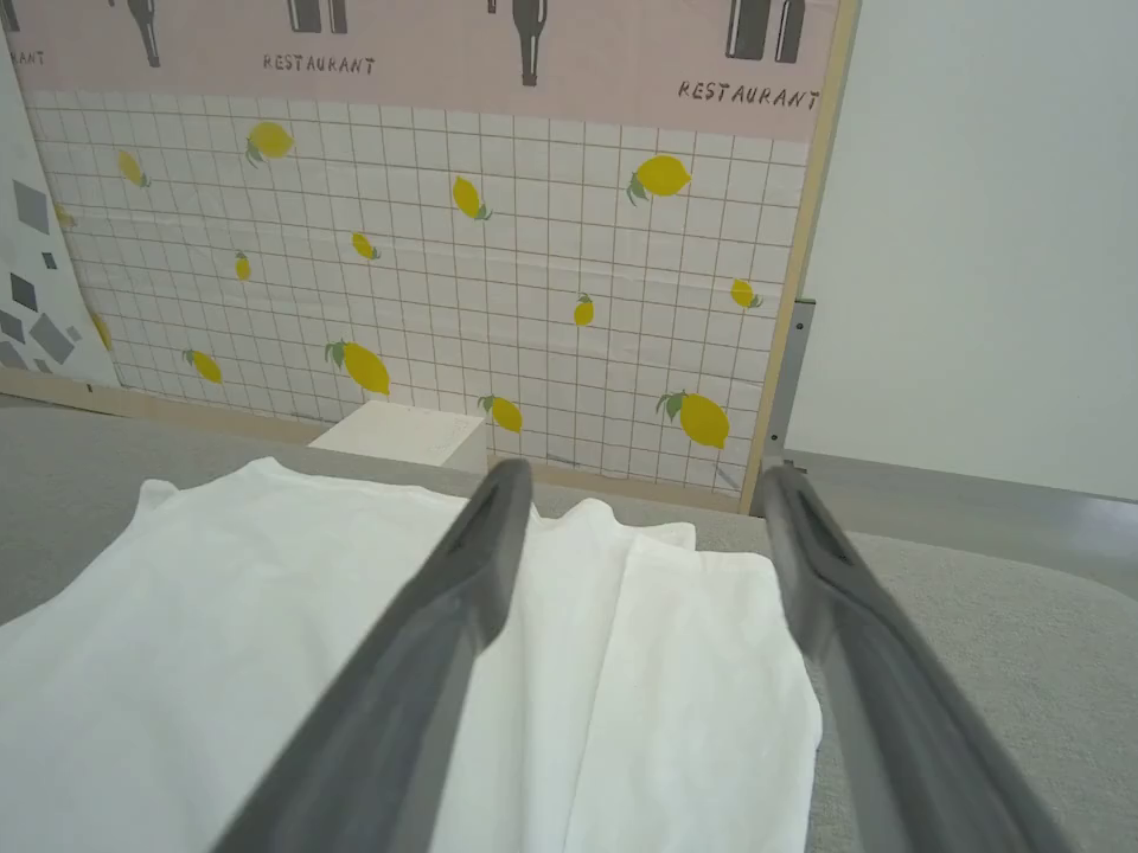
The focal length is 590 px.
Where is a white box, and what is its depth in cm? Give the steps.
Position in the image: (398, 431)
Endpoints: (339, 422), (486, 445)
Size in the image = sqrt((486 - 339)**2 + (445 - 422)**2) = 149 px
True size ~ 24.5 cm
Depth = focal length * true size / size in the image = 590 * 24.5 / 149 = 97.0 cm
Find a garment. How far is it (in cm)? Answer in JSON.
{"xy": [162, 641], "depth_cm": 29.9}
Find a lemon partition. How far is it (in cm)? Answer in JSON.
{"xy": [458, 273], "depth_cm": 90.8}
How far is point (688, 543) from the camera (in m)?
0.410
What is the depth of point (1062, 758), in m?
0.285
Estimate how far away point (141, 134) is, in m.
0.902
